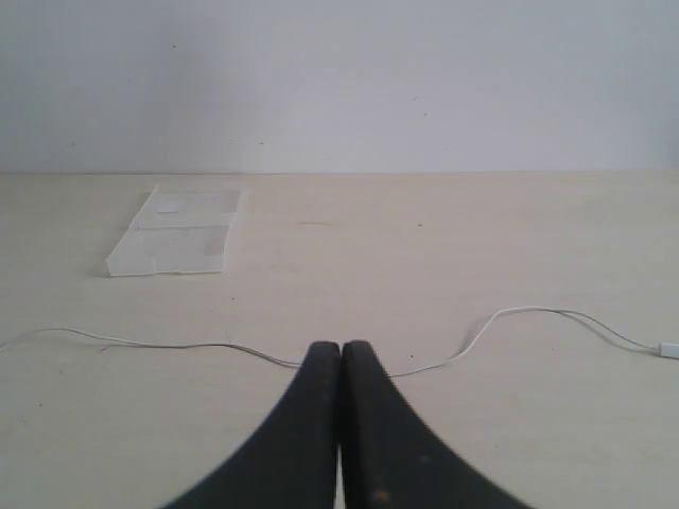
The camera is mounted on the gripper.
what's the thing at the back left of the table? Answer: it looks like a clear, shallow tray or case with a divider across it.
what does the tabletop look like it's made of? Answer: light-coloured wood or wood laminate
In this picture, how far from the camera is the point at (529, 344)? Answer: around 42.1cm
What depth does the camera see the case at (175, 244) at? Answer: around 56.0cm
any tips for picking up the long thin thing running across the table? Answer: grip it gently and don't yank it
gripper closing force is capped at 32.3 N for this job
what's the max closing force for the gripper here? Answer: 32.3 N
